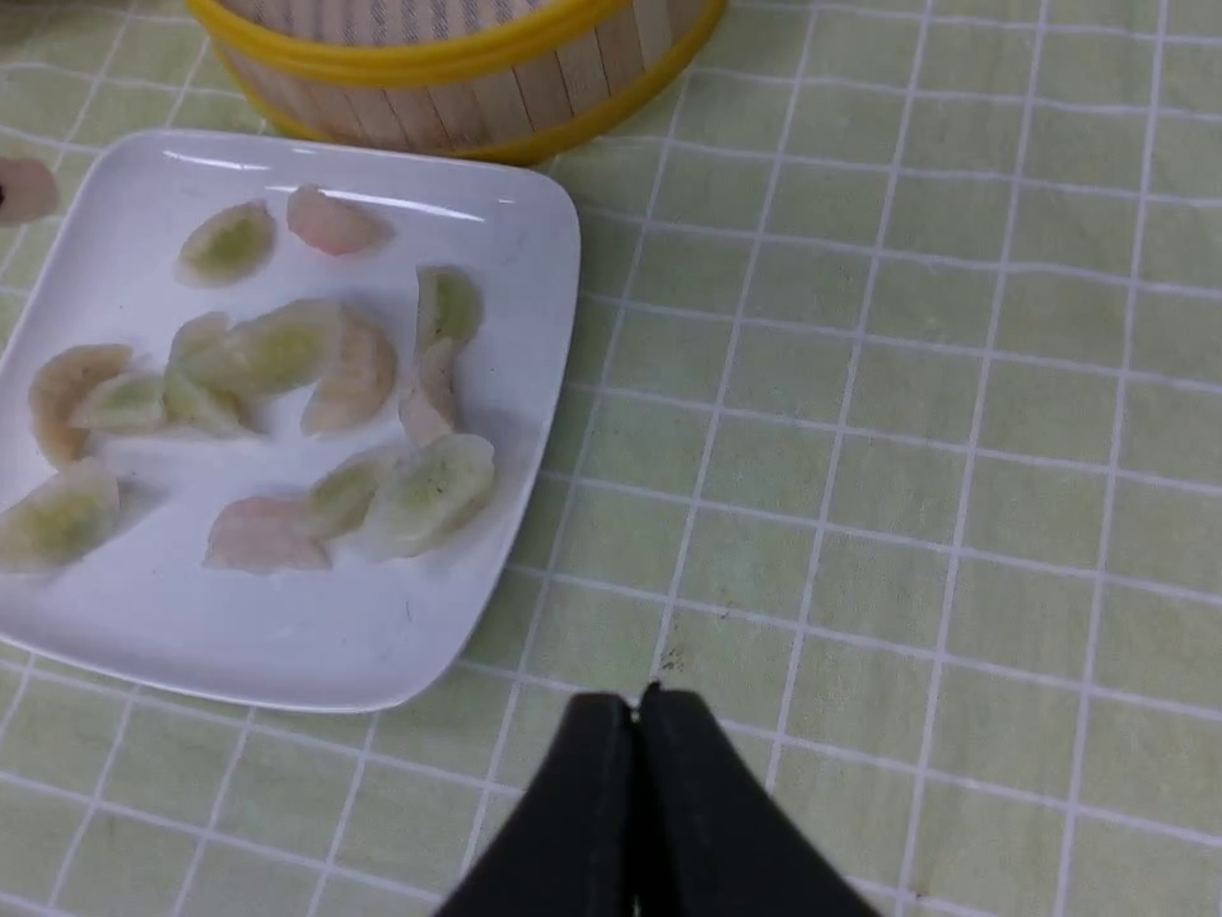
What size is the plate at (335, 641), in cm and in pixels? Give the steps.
Actual size: about 23.9 cm
Edge pixels: (178, 690), (326, 146)
Size in the image = sqrt((326 - 178)^2 + (690 - 146)^2) = 564 px
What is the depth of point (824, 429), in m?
0.44
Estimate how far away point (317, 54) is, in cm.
46.1
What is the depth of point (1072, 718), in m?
0.38
